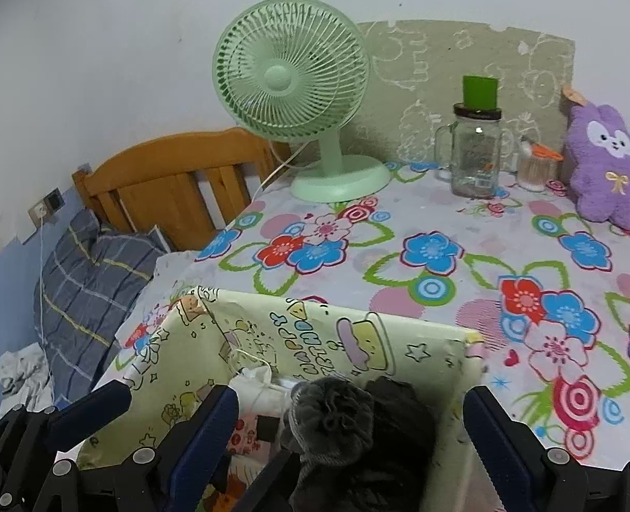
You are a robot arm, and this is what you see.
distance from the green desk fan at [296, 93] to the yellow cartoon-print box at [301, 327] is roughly 310 mm
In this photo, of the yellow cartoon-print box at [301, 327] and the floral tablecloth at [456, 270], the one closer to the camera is the yellow cartoon-print box.
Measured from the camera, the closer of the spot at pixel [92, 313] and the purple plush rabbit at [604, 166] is the purple plush rabbit at [604, 166].
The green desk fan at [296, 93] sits 372 mm from the camera.
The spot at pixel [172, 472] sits 63 mm from the camera.
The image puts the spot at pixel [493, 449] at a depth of 72 mm.
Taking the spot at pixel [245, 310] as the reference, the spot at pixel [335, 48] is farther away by 125 mm.
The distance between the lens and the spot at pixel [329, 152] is 522 mm.
